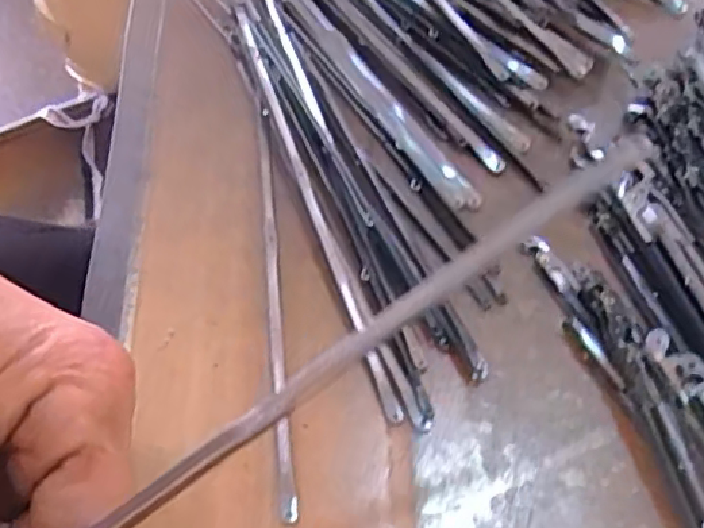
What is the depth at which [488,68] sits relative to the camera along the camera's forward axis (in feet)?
1.004

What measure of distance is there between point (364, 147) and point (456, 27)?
0.068 meters

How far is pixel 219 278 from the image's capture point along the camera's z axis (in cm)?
26.2

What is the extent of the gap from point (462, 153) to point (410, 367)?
0.298 ft

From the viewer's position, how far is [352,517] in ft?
0.720

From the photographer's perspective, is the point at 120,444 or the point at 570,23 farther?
the point at 570,23

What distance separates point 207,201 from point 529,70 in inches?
5.26

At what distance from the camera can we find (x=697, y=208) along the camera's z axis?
253 millimetres

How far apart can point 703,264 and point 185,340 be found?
16.8cm

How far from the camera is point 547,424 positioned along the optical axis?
9.21 inches

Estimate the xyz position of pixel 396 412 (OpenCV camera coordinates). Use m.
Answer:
(0.014, 0.045, 0.234)

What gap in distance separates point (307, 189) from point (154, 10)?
0.129 meters

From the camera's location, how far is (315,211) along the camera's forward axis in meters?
0.267

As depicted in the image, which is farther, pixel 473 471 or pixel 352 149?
pixel 352 149

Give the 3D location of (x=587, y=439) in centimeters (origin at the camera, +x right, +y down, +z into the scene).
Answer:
(7.1, 5.3, 23.2)

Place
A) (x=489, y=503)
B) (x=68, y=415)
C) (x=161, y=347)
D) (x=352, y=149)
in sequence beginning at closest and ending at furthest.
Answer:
1. (x=68, y=415)
2. (x=489, y=503)
3. (x=161, y=347)
4. (x=352, y=149)

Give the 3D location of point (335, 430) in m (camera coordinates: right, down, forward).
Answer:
(-0.005, 0.051, 0.234)

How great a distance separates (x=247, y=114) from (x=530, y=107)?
0.356ft

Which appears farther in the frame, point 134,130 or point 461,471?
point 134,130

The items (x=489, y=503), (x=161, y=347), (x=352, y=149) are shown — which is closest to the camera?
(x=489, y=503)

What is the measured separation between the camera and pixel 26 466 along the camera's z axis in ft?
0.548

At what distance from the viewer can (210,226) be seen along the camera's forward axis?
27.5 cm

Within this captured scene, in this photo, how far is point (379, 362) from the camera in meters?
0.239
